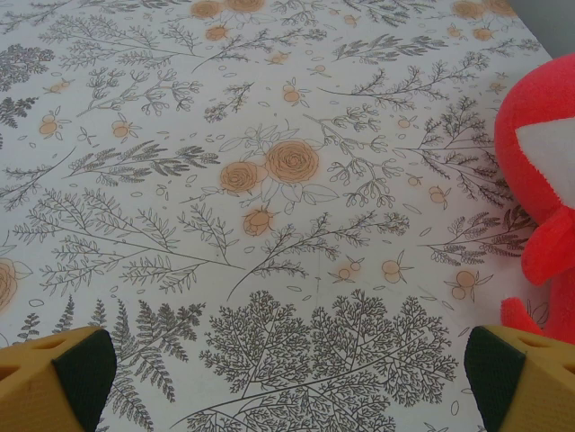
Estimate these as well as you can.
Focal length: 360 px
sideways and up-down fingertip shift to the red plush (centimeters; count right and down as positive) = (+13.6, -3.5)
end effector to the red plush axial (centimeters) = 12.9
